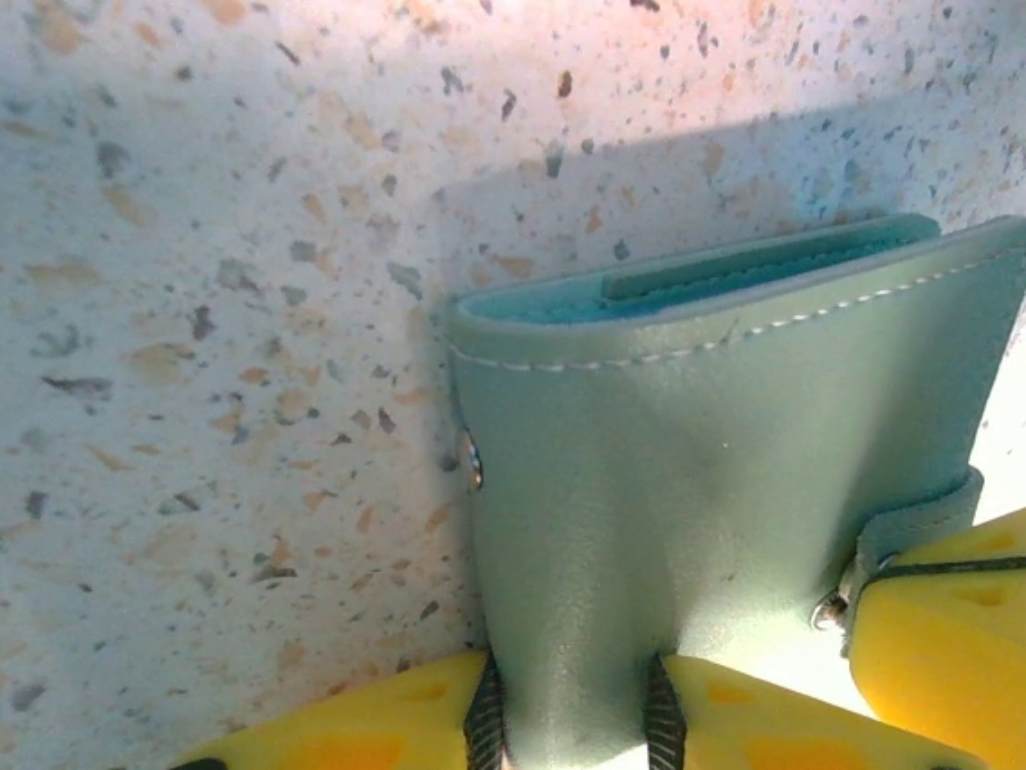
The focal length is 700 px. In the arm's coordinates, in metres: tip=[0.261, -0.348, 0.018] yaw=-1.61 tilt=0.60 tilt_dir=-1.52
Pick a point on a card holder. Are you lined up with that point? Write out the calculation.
Card holder: at (711, 453)
Going straight down, the gripper lands at: (575, 689)
Error right in the image ≈ 0.011 m
Error up in the image ≈ 0.037 m
Image right, in the arm's axes = (cos(yaw), sin(yaw)) = (cos(-1.61), sin(-1.61)) = (-0.039, -0.999)
Image up, in the arm's axes = (-sin(yaw), cos(yaw)) = (0.999, -0.039)
Move = error right * image right + error up * image up = 0.011 * (-0.039, -0.999) + 0.037 * (0.999, -0.039) = (0.037, -0.012) m
New position = tip + move = (0.261, -0.348) + (0.037, -0.012) = (0.298, -0.360) m
Distance to move = sqrt(0.037^2 + (-0.012)^2) = 0.039 m
Lined up (within 0.02 m)? 0.039 >= 0.02, so no
